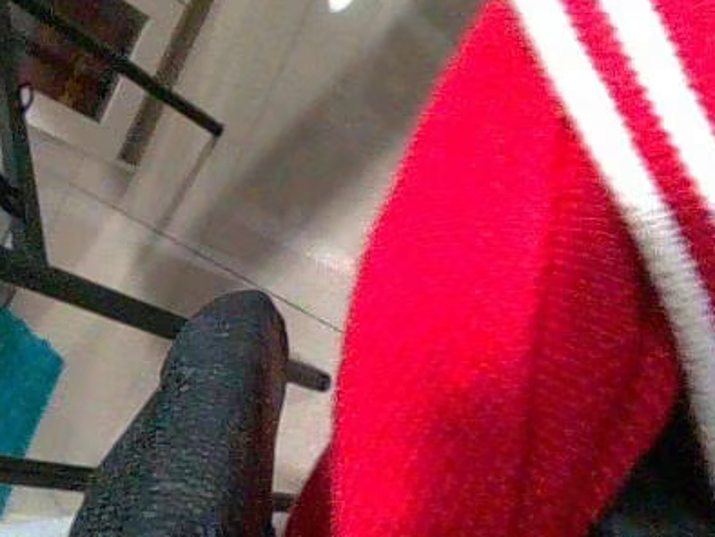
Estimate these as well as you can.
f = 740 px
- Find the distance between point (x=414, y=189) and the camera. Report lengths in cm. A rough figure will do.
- Approximately 6 cm.
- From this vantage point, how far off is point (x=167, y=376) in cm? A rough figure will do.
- Approximately 8 cm.
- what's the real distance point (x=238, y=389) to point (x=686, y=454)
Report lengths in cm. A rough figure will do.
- Approximately 4 cm.
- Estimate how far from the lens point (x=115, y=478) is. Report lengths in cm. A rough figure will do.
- Approximately 6 cm.
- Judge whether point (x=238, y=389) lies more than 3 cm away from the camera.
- Yes.
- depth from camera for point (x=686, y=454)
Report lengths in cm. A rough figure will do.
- Approximately 7 cm.
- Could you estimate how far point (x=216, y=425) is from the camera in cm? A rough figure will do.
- Approximately 7 cm.
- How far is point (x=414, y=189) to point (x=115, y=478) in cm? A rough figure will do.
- Approximately 4 cm.
